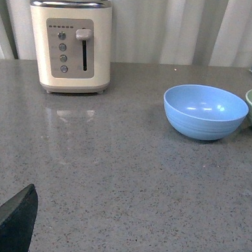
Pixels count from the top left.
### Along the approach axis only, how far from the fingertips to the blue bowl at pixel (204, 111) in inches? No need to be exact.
Looks like 14 in.

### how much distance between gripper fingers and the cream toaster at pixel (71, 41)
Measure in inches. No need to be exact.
17 in, roughly.

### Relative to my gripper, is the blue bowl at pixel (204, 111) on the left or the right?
Confirmed: right.

